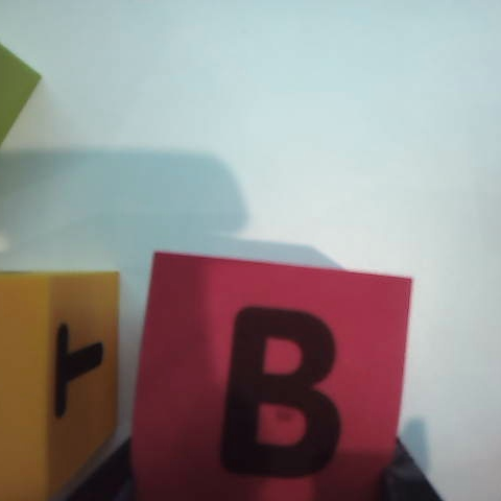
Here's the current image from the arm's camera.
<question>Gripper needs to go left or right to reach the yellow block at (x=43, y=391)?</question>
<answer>Left</answer>
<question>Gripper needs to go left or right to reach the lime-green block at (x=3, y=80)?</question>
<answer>Left</answer>
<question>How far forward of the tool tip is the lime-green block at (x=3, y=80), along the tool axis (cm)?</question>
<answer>7.6 centimeters</answer>
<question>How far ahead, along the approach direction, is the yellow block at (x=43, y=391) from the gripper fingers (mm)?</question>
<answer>10 millimeters</answer>
